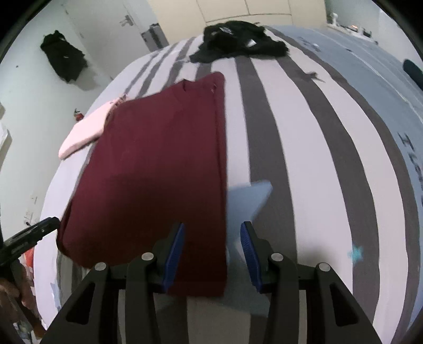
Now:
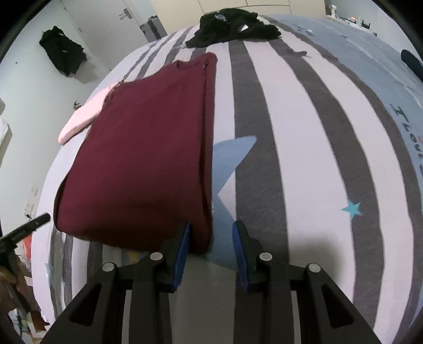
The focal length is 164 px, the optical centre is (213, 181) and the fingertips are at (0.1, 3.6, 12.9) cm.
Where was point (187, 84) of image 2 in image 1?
[194, 109]
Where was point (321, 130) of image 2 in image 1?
[334, 174]
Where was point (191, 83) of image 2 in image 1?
[199, 109]
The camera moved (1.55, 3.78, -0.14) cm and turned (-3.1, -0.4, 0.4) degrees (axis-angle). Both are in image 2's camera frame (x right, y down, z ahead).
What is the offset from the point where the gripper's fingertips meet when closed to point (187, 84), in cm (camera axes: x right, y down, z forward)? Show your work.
Match in image 1: (194, 109)
Lens distortion: too large to triangulate
Depth by eye: about 22.8 cm
Right of the camera: about -4.2 cm
Down from the camera: about -15.7 cm
From the fingertips = (right, down, depth) - fingertips = (-4.2, -15.7, 22.8) - (0.1, 3.6, 12.9) = (-4.3, -19.3, 9.9) cm
Would the fingertips close on that exact spot? no
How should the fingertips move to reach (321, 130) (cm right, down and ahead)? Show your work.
Match in image 1: (334, 174)
Lens distortion: too large to triangulate
Depth by eye: about 13.8 cm
Right of the camera: about 11.4 cm
Down from the camera: about -5.4 cm
From the fingertips = (right, down, depth) - fingertips = (11.4, -5.4, 13.8) - (0.1, 3.6, 12.9) = (11.3, -9.0, 0.9) cm
Would the fingertips close on that exact spot? no
